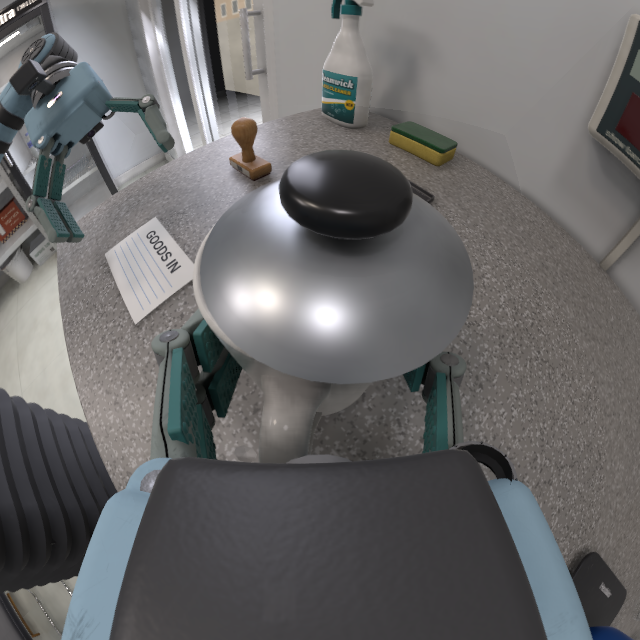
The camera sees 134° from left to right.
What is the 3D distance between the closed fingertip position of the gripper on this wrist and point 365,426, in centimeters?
8.1

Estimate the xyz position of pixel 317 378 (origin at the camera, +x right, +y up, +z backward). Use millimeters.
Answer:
(-1, -14, -64)

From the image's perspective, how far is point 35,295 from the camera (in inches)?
51.15

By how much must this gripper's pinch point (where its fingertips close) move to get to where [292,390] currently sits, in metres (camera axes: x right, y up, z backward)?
(-0.004, -0.011, 0.058)

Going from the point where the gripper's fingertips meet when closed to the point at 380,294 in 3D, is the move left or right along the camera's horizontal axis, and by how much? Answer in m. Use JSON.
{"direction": "right", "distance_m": 0.018}

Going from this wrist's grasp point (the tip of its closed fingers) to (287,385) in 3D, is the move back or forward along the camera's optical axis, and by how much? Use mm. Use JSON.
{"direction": "back", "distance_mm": 57}

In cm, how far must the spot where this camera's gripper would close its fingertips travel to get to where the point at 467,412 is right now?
13.4

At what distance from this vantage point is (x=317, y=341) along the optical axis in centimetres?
6.4

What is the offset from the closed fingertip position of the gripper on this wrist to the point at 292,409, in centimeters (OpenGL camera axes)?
(-0.4, -1.6, 6.2)

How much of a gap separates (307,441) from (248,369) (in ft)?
0.106

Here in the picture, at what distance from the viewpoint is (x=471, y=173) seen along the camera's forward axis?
0.339 meters

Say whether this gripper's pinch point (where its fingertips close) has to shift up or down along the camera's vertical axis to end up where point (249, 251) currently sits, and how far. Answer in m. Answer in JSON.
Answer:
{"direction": "up", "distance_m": 0.027}

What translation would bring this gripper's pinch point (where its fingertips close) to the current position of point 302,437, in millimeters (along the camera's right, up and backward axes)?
(-1, -23, 64)

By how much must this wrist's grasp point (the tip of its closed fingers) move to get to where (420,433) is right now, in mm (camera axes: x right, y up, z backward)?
(72, -70, -36)

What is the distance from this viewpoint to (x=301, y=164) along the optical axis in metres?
0.064

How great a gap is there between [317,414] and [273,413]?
0.066 metres

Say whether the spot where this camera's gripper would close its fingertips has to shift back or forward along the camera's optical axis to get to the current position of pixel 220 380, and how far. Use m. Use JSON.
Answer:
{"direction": "back", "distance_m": 0.023}

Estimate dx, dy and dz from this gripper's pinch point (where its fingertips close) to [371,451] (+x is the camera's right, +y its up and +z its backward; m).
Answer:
(0.037, -0.078, -0.031)

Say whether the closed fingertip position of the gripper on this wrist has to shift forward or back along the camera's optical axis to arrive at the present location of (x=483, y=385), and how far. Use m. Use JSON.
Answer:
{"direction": "forward", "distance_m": 0.052}

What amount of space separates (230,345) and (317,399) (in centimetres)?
2.9
